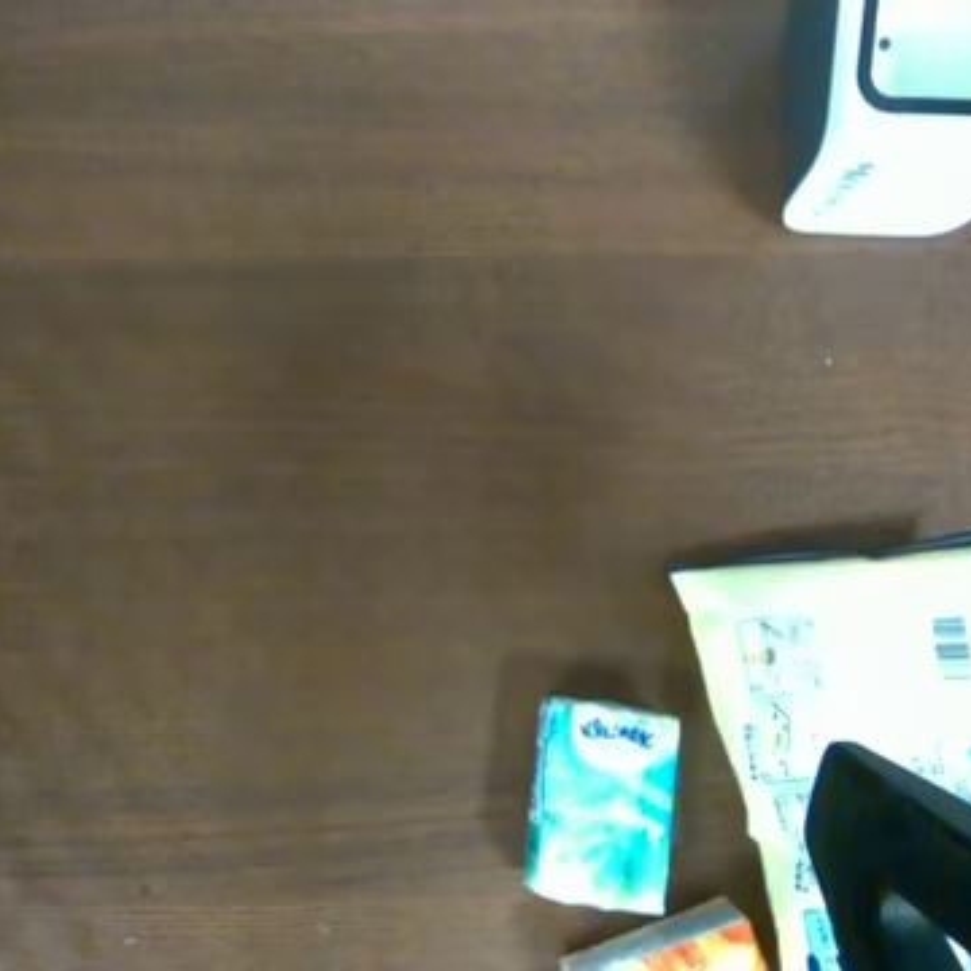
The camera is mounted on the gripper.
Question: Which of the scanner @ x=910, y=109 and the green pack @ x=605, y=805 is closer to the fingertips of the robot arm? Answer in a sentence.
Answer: Of the scanner @ x=910, y=109 and the green pack @ x=605, y=805, the one closer to the gripper's fingertips is the green pack.

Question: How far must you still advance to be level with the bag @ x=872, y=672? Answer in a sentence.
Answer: The forward offset of the bag @ x=872, y=672 from the gripper's fingertips along the approach axis is 0.209 metres.

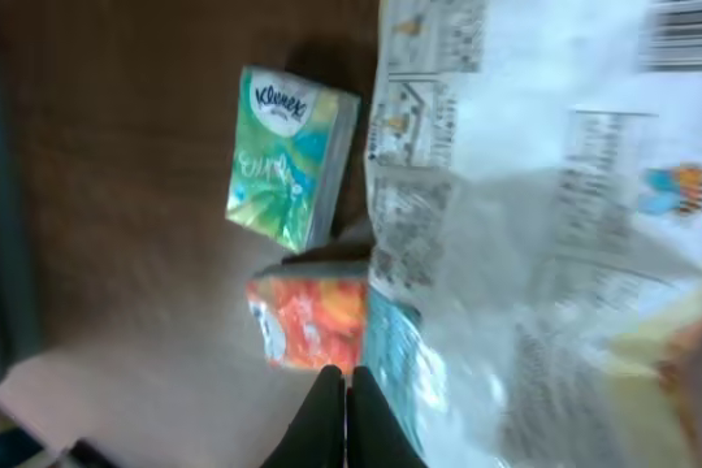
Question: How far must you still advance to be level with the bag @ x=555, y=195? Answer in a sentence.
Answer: The forward offset of the bag @ x=555, y=195 from the gripper's fingertips along the approach axis is 0.051 metres.

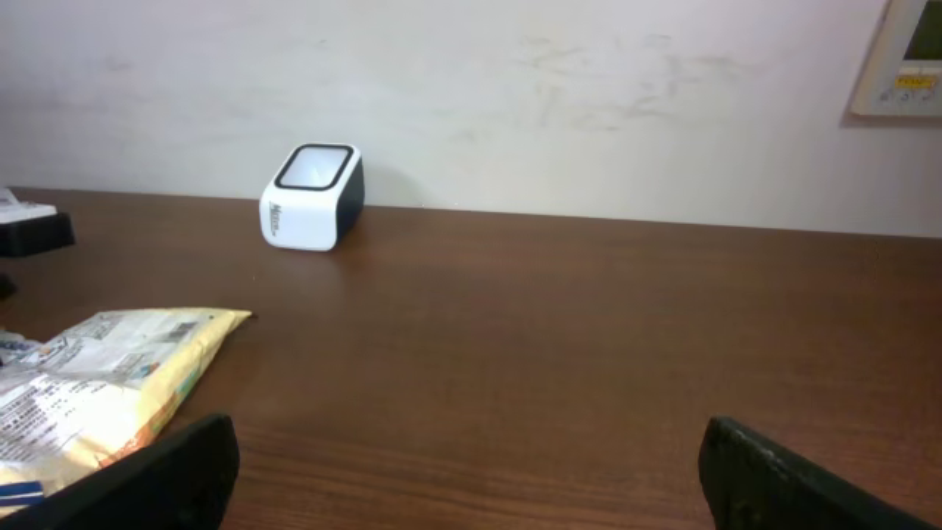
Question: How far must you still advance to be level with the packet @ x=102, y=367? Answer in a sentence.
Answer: The forward offset of the packet @ x=102, y=367 from the gripper's fingertips along the approach axis is 0.185 metres.

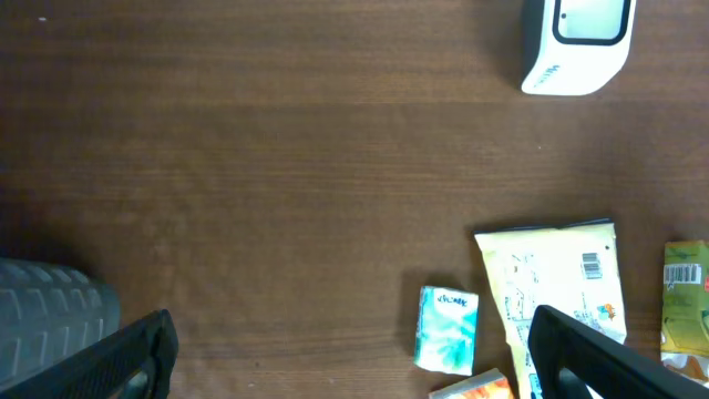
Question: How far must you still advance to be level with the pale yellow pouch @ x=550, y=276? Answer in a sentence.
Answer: The forward offset of the pale yellow pouch @ x=550, y=276 from the gripper's fingertips along the approach axis is 0.208 metres.

